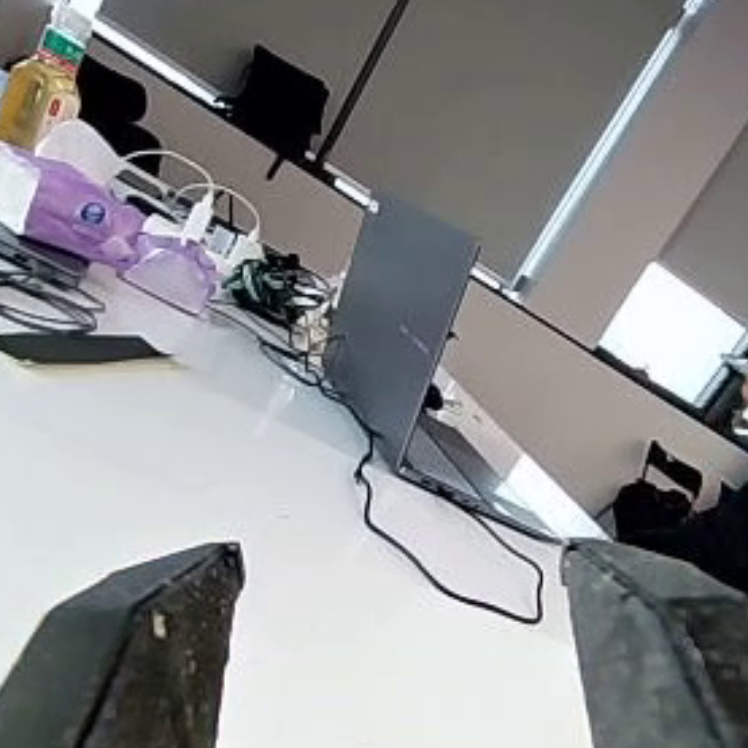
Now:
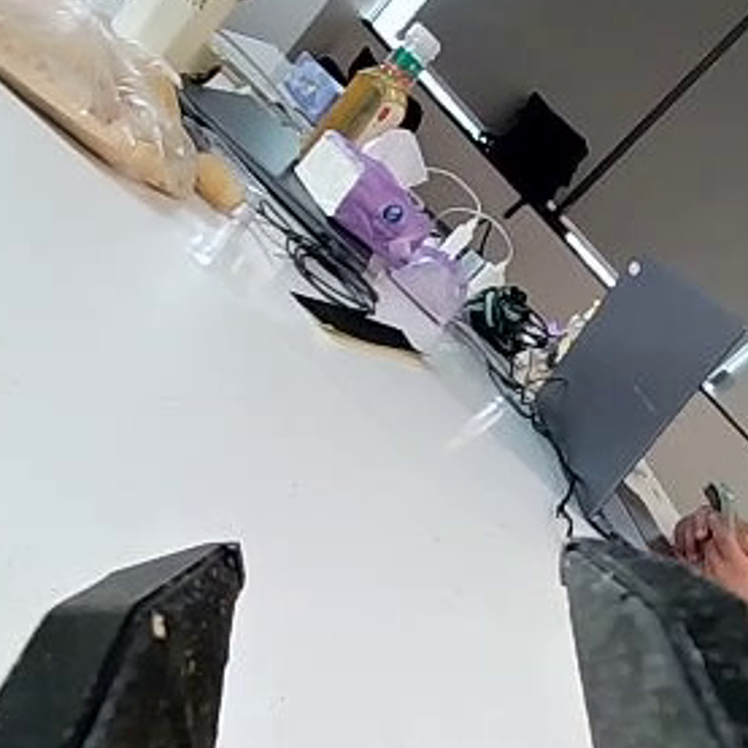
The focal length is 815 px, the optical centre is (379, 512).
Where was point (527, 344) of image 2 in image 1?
[306, 306]
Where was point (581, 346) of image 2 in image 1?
[348, 298]
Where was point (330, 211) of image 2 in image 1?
[19, 229]
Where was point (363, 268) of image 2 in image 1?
[79, 281]
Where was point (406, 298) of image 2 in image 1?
[148, 297]
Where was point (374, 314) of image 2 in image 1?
[96, 329]
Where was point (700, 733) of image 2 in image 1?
on the gripper
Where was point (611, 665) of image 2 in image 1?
on the gripper
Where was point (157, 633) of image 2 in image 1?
on the gripper
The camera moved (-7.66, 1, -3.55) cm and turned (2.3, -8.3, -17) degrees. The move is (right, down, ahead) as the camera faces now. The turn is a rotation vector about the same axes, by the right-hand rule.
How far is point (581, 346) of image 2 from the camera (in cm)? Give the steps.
Same point in image 1: (348, 298)
Lens distortion: small
With the camera's turn undone = (348, 298) rotated by (-2.3, 8.3, 17) degrees = (524, 348)
Disparity in x = 524 - 581 = -57 px
Pixels from centre = 524 - 379 = 145 px
Depth = (focal length * move right - pixels from centre * move ahead) / disparity = (815 * (-7.66) - 145 * (-3.55)) / (-57) = (-6242.9 - (-514.75)) / (-57) = -5728.15 / (-57) = 100.5 cm
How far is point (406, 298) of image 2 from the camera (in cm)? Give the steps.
Same point in image 1: (148, 297)
Lens distortion: small
With the camera's turn undone = (148, 297) rotated by (-2.3, 8.3, 17) degrees = (336, 297)
Disparity in x = 336 - 406 = -70 px
Pixels from centre = 336 - 379 = -43 px
Depth = (focal length * move right - pixels from centre * move ahead) / disparity = (815 * (-7.66) - (-43) * (-3.55)) / (-70) = (-6242.9 - 152.65) / (-70) = -6395.55 / (-70) = 91.4 cm
